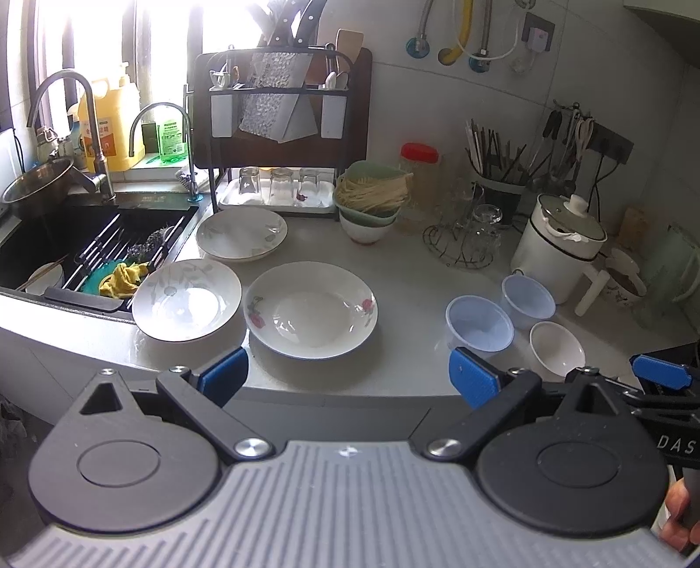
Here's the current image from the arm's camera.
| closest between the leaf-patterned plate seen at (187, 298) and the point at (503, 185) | the leaf-patterned plate seen at (187, 298) |
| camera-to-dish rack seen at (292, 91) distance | 21.8 inches |
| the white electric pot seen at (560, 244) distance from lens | 20.9 inches |
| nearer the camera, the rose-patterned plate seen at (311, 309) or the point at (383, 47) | the rose-patterned plate seen at (311, 309) |
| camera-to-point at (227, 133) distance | 23.6 inches |
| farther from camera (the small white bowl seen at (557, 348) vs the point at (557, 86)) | the point at (557, 86) |
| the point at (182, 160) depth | 33.1 inches |
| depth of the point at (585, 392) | 3.1 inches |
